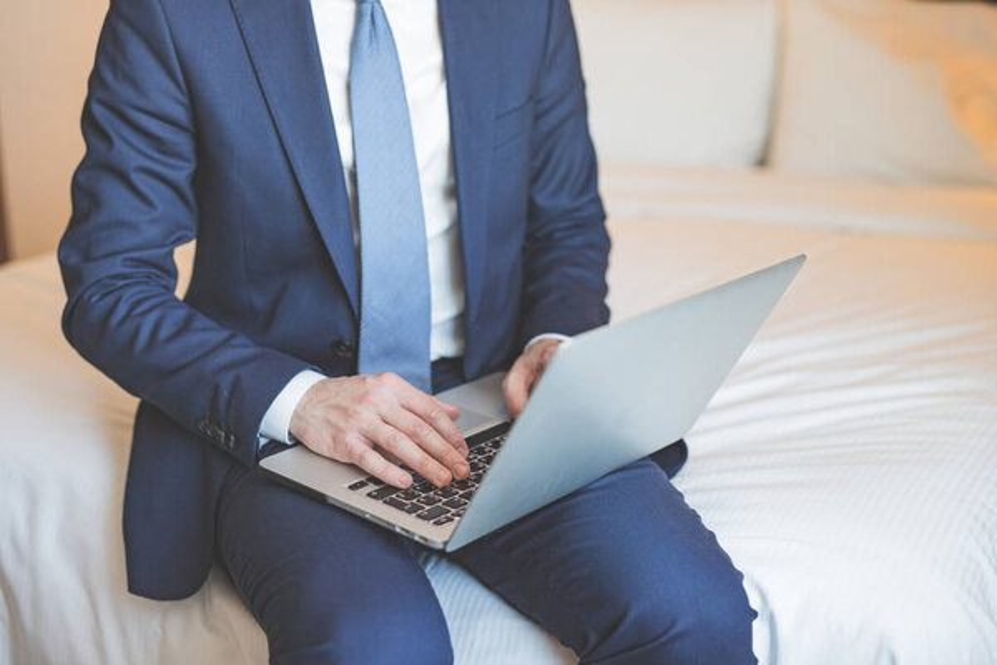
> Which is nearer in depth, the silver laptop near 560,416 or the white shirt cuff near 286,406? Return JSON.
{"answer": "silver laptop"}
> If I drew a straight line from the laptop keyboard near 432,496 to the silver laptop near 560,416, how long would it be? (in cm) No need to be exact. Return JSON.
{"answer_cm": 18}
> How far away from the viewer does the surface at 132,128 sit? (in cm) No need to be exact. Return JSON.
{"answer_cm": 160}
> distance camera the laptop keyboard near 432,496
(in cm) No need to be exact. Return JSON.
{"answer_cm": 147}
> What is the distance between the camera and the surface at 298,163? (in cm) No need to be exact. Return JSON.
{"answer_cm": 162}
